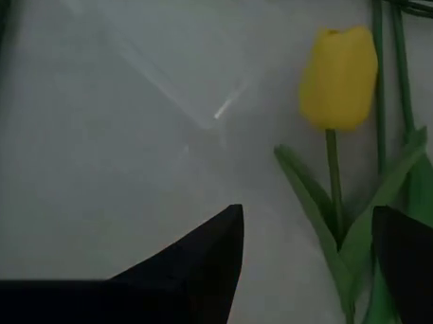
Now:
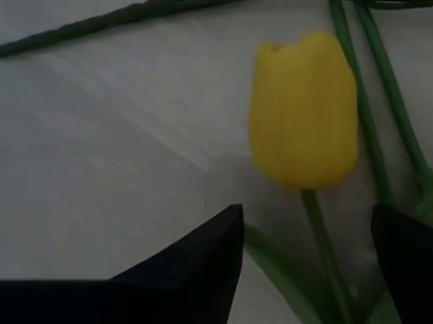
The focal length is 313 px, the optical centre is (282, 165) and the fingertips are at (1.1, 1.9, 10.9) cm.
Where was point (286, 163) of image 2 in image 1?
[320, 112]
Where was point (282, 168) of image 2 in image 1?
[316, 115]
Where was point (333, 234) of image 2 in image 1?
[343, 164]
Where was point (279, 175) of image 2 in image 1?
[312, 118]
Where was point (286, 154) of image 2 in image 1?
[321, 107]
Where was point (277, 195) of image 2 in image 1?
[306, 132]
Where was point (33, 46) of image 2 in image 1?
out of view
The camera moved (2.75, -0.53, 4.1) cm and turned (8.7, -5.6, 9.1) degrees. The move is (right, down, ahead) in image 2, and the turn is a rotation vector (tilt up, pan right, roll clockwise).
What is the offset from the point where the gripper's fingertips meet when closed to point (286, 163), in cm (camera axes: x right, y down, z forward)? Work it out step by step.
In image 1: (320, 112)
Lens distortion: small
With the camera's turn undone = (320, 112) rotated by (-8.7, 5.6, -9.1) degrees = (345, 152)
Disparity in x = 345 - 286 = 59 px
Pixels from centre = 345 - 282 = 63 px
Depth = (focal length * move right - pixels from centre * move ahead) / disparity = (313 * 2.75 - 63 * 4.1) / 59 = (860.75 - 258.3) / 59 = 602.45 / 59 = 10.2 cm
Right of the camera = (x - centre x) * depth / focal length = (286 - 282) * 10.2 / 313 = 0.1 cm
Down from the camera = (y - centre y) * depth / focal length = (163 - 165) * 10.2 / 313 = -0.1 cm
Offset = (right, down, depth) - fingertips = (0.1, -0.1, 10.2) - (1.1, 1.9, 10.9) = (-1.0, -2.0, -0.7) cm
Would the fingertips close on that exact spot? no
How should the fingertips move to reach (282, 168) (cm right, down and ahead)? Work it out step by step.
In image 1: (316, 115)
Lens distortion: small
With the camera's turn undone = (316, 115) rotated by (-8.7, 5.6, -9.1) degrees = (342, 155)
Disparity in x = 342 - 282 = 60 px
Pixels from centre = 342 - 282 = 60 px
Depth = (focal length * move right - pixels from centre * move ahead) / disparity = (313 * 2.75 - 60 * 4.1) / 60 = (860.75 - 246) / 60 = 614.75 / 60 = 10.2 cm
Right of the camera = (x - centre x) * depth / focal length = (282 - 282) * 10.2 / 313 = 0.0 cm
Down from the camera = (y - centre y) * depth / focal length = (168 - 165) * 10.2 / 313 = 0.1 cm
Offset = (right, down, depth) - fingertips = (0.0, 0.1, 10.2) - (1.1, 1.9, 10.9) = (-1.1, -1.8, -0.7) cm
Would the fingertips close on that exact spot? no
